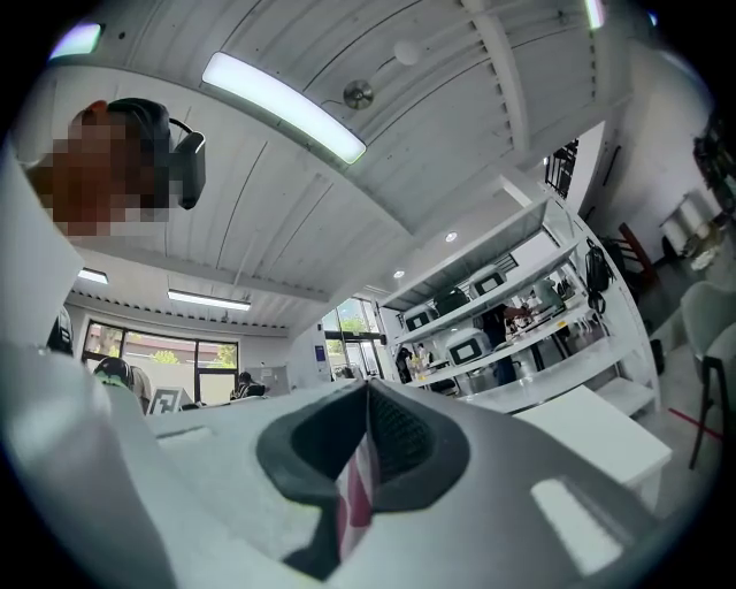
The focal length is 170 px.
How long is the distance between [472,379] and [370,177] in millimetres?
5355

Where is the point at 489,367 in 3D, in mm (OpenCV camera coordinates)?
(3768, 2241, 4503)

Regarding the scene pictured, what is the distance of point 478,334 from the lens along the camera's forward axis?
120.4 centimetres

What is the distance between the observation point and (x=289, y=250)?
2.237 m

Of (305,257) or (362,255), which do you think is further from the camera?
(362,255)

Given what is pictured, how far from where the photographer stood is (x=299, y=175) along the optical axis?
1436 mm

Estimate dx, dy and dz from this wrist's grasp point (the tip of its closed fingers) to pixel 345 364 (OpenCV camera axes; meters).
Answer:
(-0.726, 2.248, 5.433)

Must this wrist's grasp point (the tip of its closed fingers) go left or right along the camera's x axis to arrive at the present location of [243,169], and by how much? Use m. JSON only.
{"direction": "left", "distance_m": 1.140}

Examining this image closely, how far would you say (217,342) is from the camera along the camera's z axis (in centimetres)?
333.3

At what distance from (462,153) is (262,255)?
2.874m

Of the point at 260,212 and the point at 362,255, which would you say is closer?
the point at 260,212

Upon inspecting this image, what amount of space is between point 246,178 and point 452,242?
6999 mm

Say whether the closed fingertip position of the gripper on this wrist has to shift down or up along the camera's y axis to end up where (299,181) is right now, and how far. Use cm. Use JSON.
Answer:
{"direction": "up", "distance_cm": 119.1}

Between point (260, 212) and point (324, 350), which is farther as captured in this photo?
point (324, 350)

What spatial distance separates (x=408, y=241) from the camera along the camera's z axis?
237.3cm

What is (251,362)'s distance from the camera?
344.1 centimetres

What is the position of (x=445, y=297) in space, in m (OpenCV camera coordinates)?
(0.749, 0.021, 1.581)

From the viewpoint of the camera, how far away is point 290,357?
13.776 ft

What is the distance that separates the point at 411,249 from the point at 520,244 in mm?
1416

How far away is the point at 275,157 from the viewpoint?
120.4cm

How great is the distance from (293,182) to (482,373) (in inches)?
242.06

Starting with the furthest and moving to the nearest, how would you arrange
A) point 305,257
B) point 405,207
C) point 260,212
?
point 305,257 > point 405,207 > point 260,212

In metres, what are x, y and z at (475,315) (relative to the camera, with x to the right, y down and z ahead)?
(1.173, 0.224, 1.704)

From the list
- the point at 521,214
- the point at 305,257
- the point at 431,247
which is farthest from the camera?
the point at 431,247

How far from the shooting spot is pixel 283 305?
3.424m

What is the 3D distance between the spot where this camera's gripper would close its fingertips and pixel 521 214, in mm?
1751

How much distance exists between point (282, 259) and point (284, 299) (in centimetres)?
117.8
